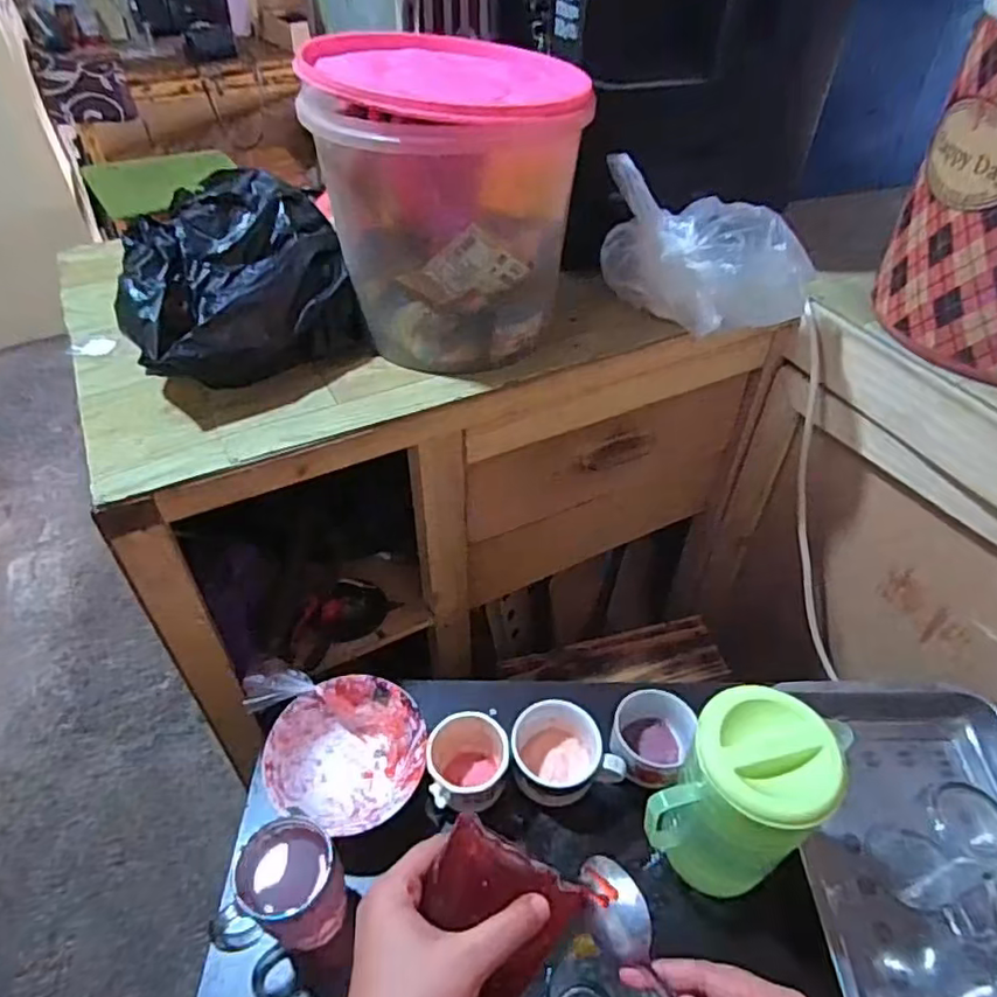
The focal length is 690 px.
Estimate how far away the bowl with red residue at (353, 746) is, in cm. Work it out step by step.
Edges: (261, 756), (425, 756)
True size: about 16.4 cm
Size in pixels = 425 - 261 = 164 px
Depth = focal length * true size / size in pixels = 690 * 16.4 / 164 = 69.0 cm
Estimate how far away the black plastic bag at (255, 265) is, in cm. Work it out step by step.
Edges: (114, 310), (361, 310)
True size: about 24.7 cm
Size in pixels = 361 - 114 = 247 px
Depth = focal length * true size / size in pixels = 690 * 24.7 / 247 = 69.0 cm
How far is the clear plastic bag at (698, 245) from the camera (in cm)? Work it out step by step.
Edges: (606, 235), (803, 312)
True size: about 22.1 cm
Size in pixels = sqrt((803 - 606)^2 + (312 - 235)^2) = 212 px
Depth = focal length * true size / size in pixels = 690 * 22.1 / 212 = 71.9 cm
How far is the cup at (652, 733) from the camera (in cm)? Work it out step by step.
Edges: (652, 688), (652, 790)
True size: about 10.3 cm
Size in pixels = 790 - 688 = 102 px
Depth = focal length * true size / size in pixels = 690 * 10.3 / 102 = 69.7 cm
